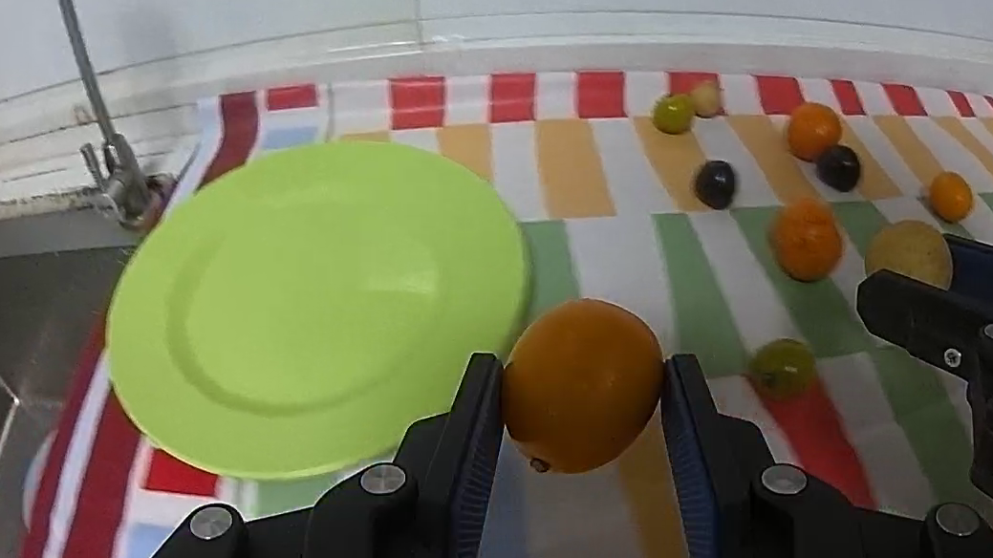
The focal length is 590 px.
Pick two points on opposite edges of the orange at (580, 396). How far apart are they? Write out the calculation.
Actual span ≈ 3.6 cm
Edges: (576, 472), (587, 299)
Span in the image = √((587 − 576)² + (472 − 299)²) = 173 px
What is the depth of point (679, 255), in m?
0.32
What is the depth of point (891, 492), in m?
0.20
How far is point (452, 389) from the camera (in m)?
0.22
